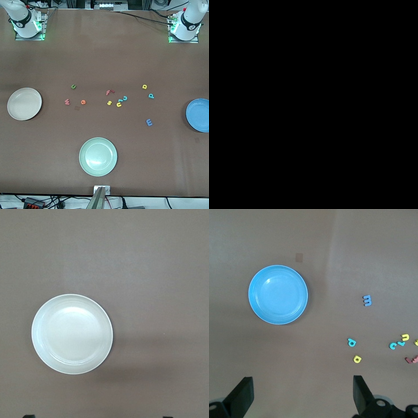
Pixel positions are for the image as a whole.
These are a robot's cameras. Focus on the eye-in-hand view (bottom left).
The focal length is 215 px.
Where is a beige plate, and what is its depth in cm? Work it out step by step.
Position in the image: (72, 334)
Edge pixels: (43, 304), (101, 363)
Size in pixels = √((101 − 43)² + (363 − 304)²) = 83 px
Real size ≈ 19.9 cm
Depth = focal length × real size ÷ size in pixels = 215 × 19.9 ÷ 83 = 51.5 cm
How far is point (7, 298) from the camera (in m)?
0.53
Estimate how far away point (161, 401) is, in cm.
57.4
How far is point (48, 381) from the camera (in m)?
0.57
